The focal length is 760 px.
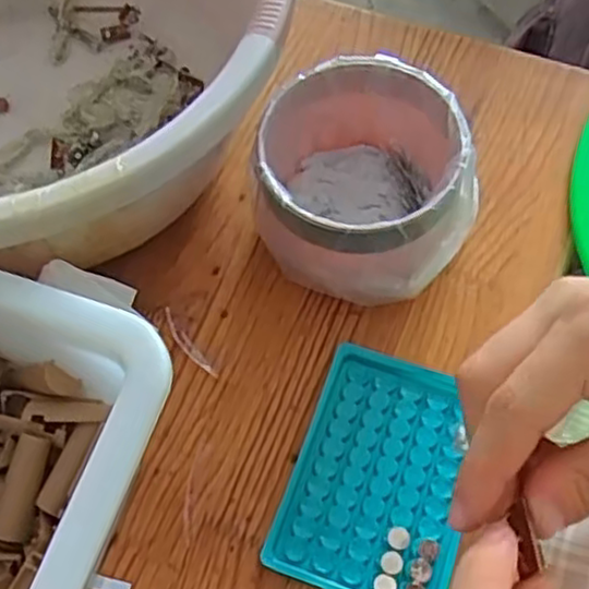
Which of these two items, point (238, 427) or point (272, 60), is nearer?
point (272, 60)

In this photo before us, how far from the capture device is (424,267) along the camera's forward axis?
0.45 m

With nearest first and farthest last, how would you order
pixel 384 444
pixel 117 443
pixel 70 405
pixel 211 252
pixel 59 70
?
pixel 117 443 < pixel 70 405 < pixel 384 444 < pixel 211 252 < pixel 59 70

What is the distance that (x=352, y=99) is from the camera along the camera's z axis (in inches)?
18.53

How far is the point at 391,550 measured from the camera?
0.40 m

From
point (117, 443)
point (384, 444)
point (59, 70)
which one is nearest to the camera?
point (117, 443)

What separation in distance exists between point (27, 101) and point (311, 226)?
0.858ft

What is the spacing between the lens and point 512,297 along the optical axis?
465mm

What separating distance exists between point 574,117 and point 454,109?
0.15m

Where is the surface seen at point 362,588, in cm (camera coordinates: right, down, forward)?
(3.5, 15.0, 39.1)

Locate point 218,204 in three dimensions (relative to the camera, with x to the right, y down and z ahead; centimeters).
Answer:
(-5.0, -5.9, 50.1)

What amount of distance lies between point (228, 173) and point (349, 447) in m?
0.21

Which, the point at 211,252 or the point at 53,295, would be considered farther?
the point at 211,252

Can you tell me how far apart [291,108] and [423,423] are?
204 millimetres

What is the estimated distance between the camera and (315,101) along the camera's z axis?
1.532ft

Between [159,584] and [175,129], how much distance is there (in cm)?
23.5

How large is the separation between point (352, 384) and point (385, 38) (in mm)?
276

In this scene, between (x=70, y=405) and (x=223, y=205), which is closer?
(x=70, y=405)

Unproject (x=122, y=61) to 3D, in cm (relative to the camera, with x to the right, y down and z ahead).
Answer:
(-11.9, -16.2, 52.5)

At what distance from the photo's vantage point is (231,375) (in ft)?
1.48

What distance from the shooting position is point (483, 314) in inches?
18.17

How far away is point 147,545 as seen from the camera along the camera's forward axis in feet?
1.34

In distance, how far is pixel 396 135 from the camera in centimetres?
47.9
